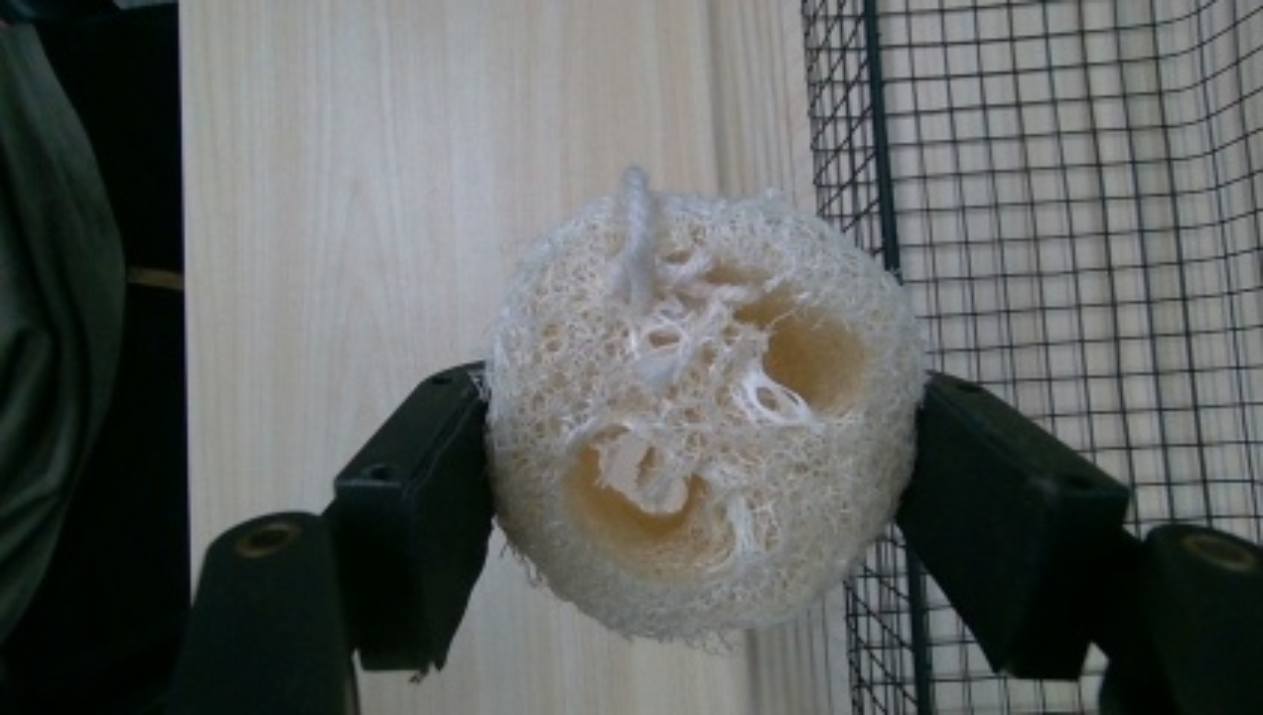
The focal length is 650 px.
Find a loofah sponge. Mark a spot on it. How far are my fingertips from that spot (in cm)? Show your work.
Where the fingertips would meet: pixel (681, 394), depth ~ 11.2 cm
Loofah sponge: pixel (707, 376), depth ~ 7.1 cm
Ahead = object depth - fingertip depth = 7.1 - 11.2 = -4.1 cm
Right of the fingertips ~ 0.0 cm
Down from the fingertips ~ -0.4 cm
Straight-line distance = sqrt(ahead**2 + right**2 + down**2) = sqrt((-4.1)**2 + 0.0**2 + (-0.4)**2) = 4.1 cm
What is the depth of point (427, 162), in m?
0.250
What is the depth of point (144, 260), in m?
0.357
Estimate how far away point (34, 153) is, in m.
0.327
